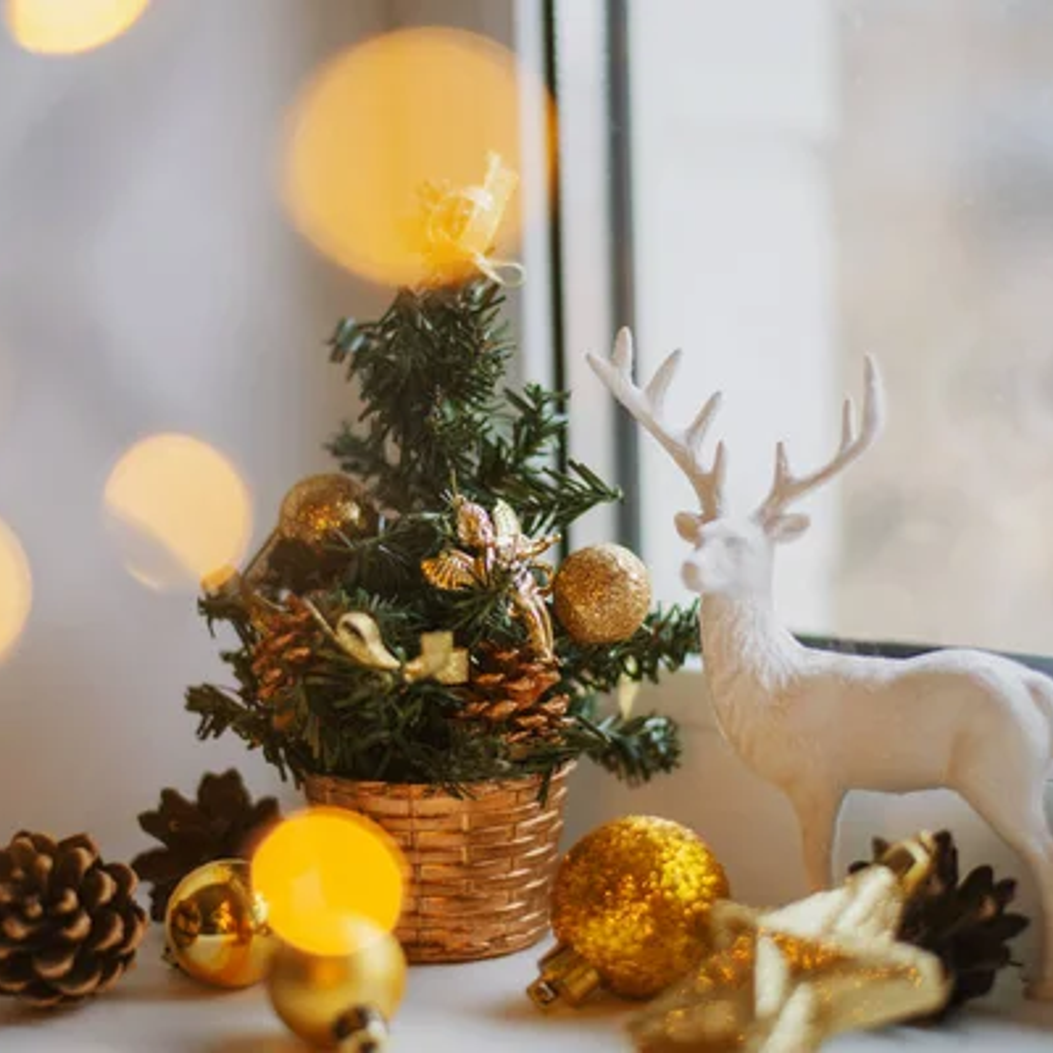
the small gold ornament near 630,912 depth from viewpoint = 69.2 cm
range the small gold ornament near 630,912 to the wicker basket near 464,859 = 6.8 cm
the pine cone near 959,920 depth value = 68.4 cm
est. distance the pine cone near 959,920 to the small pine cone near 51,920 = 25.8 cm
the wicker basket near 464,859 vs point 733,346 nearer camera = the wicker basket near 464,859
